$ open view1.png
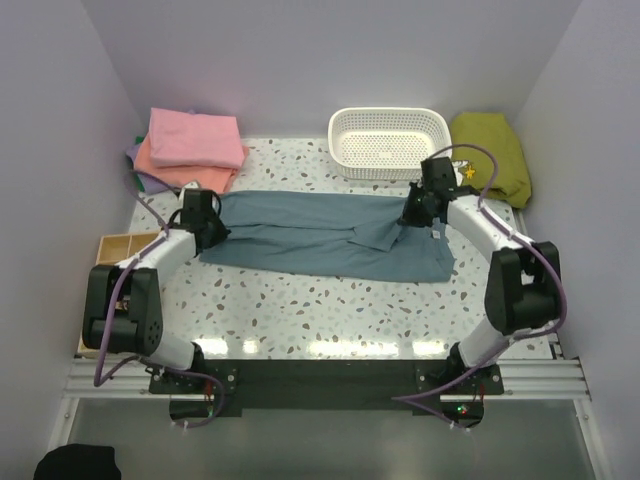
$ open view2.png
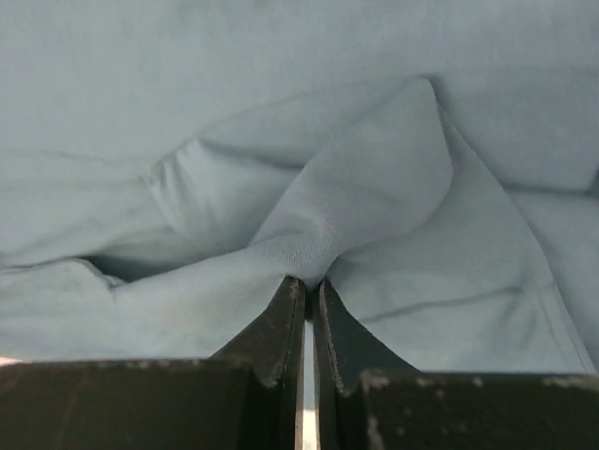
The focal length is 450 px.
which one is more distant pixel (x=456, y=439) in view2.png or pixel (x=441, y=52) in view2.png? pixel (x=441, y=52) in view2.png
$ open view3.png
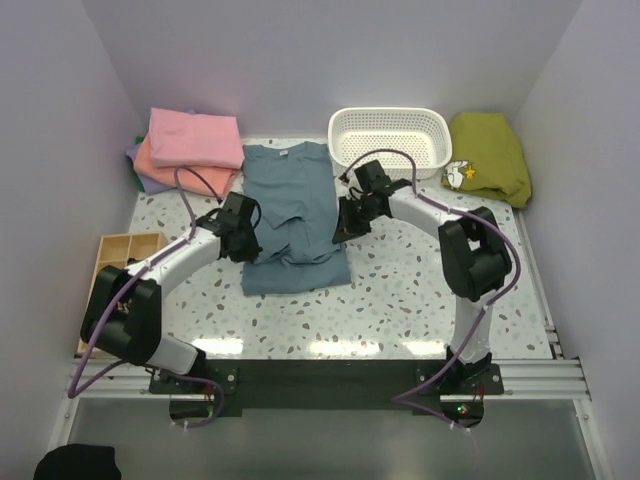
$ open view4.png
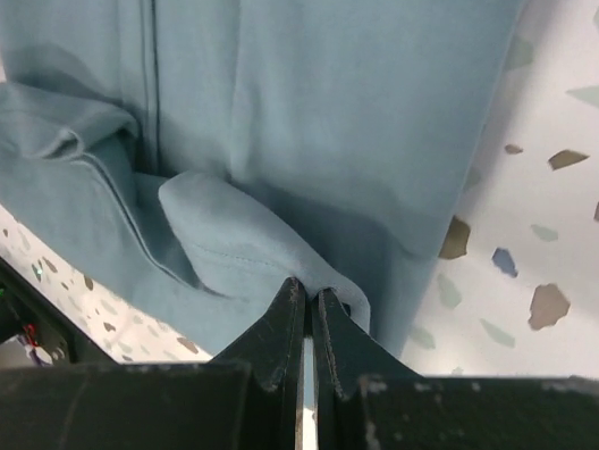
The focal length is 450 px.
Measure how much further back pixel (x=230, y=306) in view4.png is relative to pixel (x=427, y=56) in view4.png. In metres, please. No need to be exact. 0.07
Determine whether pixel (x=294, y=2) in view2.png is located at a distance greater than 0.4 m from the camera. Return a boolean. false
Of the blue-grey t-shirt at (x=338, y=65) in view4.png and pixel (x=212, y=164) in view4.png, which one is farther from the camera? pixel (x=212, y=164) in view4.png
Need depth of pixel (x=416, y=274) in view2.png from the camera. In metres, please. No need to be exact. 0.22
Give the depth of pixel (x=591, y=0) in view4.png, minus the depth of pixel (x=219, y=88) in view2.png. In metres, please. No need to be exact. -0.11
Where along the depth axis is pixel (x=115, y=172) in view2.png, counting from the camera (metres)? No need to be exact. 0.26
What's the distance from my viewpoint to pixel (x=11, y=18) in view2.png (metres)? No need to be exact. 0.25
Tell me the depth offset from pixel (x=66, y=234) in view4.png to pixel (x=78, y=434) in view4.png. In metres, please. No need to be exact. -0.23
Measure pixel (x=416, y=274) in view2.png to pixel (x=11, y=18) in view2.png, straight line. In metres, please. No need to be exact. 0.26
